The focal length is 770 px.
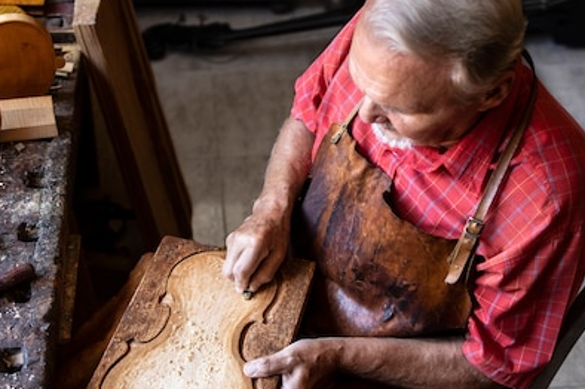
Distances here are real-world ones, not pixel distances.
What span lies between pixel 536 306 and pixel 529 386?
0.24m

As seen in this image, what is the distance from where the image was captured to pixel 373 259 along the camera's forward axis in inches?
57.6

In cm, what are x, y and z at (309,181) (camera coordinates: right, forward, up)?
(4, 167, 3)

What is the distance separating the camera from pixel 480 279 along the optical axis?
137cm

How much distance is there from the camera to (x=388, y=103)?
1260mm

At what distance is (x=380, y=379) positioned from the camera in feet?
4.73

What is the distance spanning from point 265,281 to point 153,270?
214 millimetres

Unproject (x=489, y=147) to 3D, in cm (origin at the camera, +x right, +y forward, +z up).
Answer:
(34, 134, 8)

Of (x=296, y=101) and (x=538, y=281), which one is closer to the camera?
(x=538, y=281)

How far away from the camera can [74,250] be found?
1.59 meters

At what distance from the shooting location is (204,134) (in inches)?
127

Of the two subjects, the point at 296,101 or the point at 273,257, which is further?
the point at 296,101

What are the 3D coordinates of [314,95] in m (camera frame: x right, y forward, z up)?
(0.05, 1.69, 0.22)

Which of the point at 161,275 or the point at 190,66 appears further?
the point at 190,66

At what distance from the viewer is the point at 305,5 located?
3.94 m

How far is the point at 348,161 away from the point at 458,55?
0.40m

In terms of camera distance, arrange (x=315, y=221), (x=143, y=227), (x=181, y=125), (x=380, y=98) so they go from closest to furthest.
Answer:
(x=380, y=98)
(x=315, y=221)
(x=143, y=227)
(x=181, y=125)

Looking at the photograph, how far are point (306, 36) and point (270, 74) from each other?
0.34 meters

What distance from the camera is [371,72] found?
124cm

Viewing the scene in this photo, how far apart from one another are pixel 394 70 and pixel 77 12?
2.97 ft

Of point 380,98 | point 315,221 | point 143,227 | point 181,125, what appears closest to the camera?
point 380,98

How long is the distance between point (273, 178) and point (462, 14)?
0.65m

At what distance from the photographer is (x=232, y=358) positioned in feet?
4.29
